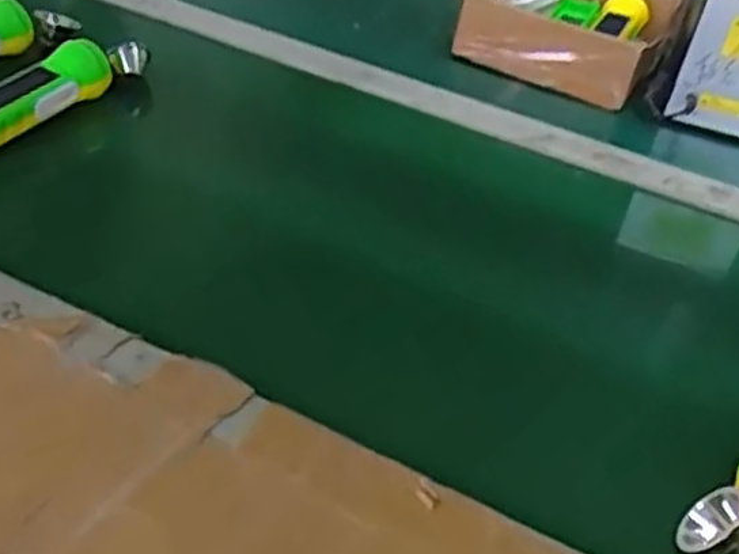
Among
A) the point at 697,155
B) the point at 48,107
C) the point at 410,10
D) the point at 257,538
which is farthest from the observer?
the point at 410,10

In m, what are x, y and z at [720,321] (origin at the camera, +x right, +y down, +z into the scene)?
(0.462, 0.057, 1.159)

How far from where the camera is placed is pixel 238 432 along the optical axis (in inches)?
19.45

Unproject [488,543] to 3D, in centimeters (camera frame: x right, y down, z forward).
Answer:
(6.1, 13.8, 45.7)

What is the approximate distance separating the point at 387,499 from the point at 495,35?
56.5 cm

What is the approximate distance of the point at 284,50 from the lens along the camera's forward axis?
36.78 inches

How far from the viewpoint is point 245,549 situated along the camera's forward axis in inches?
17.37

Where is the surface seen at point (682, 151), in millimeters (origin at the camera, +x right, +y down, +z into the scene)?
(312, -126, 871)

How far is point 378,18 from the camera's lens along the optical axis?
37.71 inches

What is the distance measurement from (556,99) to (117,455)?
0.601m

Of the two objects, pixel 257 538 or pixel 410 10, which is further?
pixel 410 10

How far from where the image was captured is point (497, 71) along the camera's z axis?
89.7 cm

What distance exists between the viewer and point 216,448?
48.4 cm

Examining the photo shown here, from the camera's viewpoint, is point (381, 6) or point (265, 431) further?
point (381, 6)

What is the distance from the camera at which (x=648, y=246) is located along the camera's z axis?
93.0cm

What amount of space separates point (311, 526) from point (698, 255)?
0.631 meters

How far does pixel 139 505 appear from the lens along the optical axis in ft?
1.484

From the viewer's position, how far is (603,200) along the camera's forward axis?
0.906 metres

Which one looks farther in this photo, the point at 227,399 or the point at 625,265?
the point at 625,265

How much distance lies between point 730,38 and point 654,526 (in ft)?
1.881

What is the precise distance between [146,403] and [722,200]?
53.1 centimetres

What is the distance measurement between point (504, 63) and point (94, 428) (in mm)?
587

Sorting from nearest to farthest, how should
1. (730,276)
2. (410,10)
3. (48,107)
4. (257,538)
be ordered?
(257,538)
(48,107)
(410,10)
(730,276)
